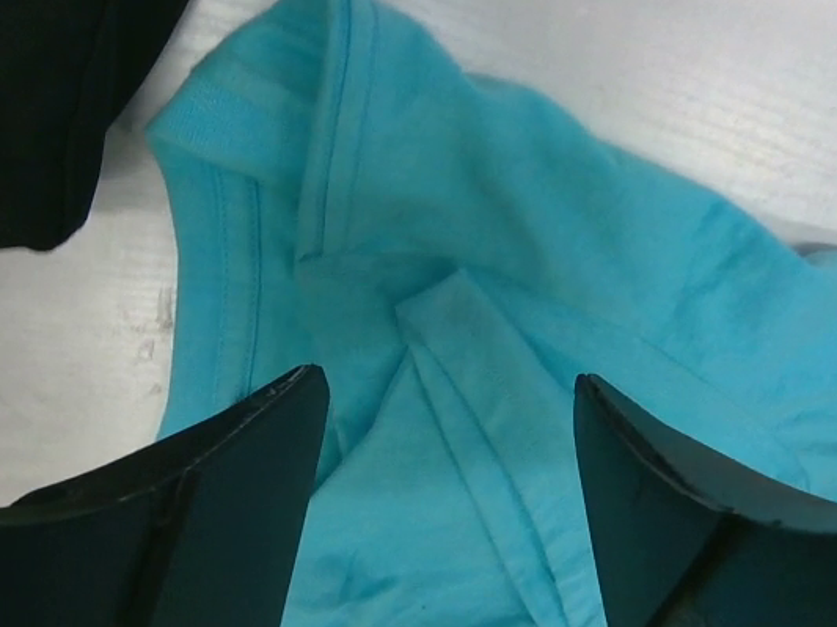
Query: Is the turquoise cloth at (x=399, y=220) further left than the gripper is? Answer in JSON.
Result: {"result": true}
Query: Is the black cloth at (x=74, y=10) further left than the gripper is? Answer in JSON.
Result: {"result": true}
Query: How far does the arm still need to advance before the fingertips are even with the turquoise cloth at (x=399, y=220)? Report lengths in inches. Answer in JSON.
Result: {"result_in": 1.9}
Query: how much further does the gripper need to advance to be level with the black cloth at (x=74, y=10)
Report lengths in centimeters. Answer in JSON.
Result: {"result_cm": 3.0}
